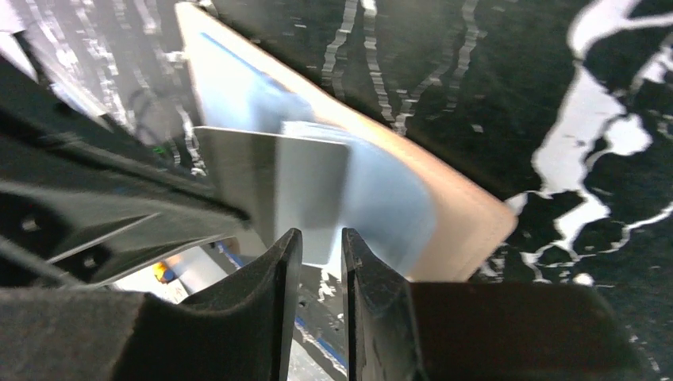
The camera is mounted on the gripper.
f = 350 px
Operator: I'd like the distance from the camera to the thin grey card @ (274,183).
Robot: 141 mm or so.
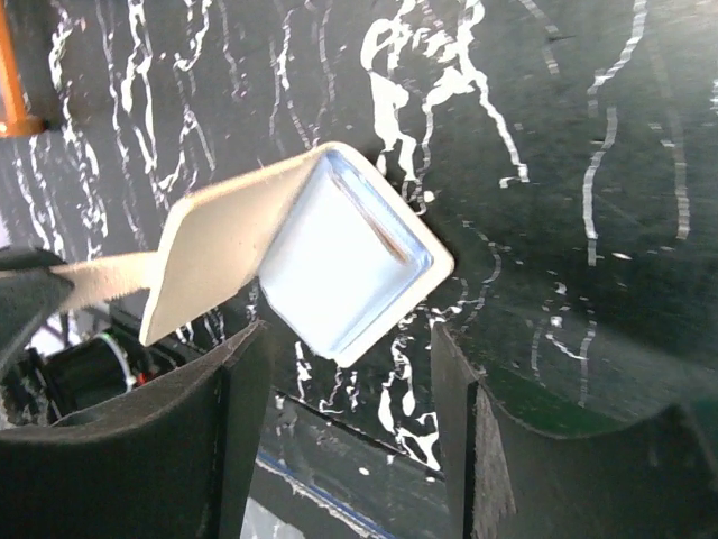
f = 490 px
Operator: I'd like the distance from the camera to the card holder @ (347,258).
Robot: 232 mm or so.
